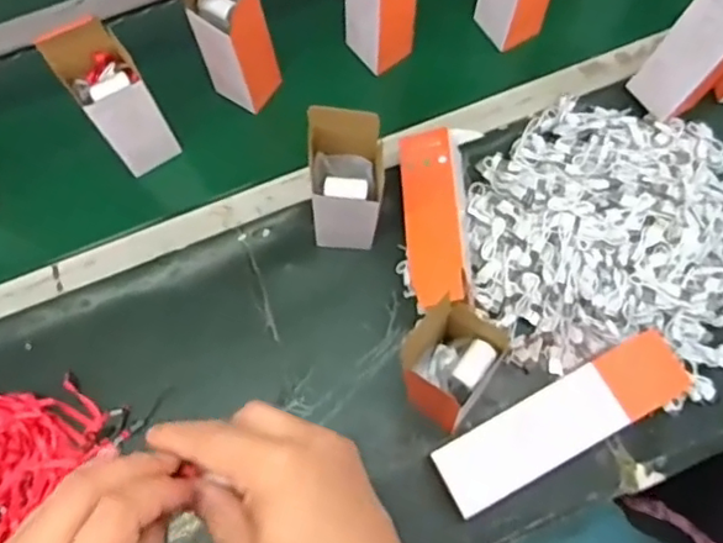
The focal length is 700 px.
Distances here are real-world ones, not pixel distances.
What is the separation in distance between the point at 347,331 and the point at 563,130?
34.7 centimetres

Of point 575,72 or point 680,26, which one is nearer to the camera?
point 680,26

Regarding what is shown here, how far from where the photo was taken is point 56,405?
75.9cm

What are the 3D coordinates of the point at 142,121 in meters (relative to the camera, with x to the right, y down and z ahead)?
(-0.239, -0.166, 0.745)

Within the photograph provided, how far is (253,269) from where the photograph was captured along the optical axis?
0.796 meters

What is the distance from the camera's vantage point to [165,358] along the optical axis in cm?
77.3

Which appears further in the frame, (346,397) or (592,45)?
(592,45)

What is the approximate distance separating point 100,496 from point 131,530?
22 millimetres

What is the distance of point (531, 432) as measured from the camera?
0.684m

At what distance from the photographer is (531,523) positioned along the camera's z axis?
2.367 ft

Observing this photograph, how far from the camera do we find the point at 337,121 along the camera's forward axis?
60.3cm

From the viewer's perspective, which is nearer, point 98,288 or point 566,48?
point 98,288

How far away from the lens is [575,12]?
92.4 centimetres

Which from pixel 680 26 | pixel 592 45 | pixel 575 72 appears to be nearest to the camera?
pixel 680 26

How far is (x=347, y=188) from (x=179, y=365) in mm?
284

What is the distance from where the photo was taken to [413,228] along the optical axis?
0.726 meters

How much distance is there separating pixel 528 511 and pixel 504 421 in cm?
8.9

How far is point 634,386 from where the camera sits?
0.685m

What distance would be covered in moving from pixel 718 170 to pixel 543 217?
221mm

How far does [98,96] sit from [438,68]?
435mm

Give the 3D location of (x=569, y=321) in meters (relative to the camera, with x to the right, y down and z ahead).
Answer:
(0.218, 0.048, 0.751)

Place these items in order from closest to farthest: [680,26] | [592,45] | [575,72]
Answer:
[680,26]
[575,72]
[592,45]

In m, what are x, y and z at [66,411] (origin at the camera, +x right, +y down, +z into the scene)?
(-0.313, 0.144, 0.760)
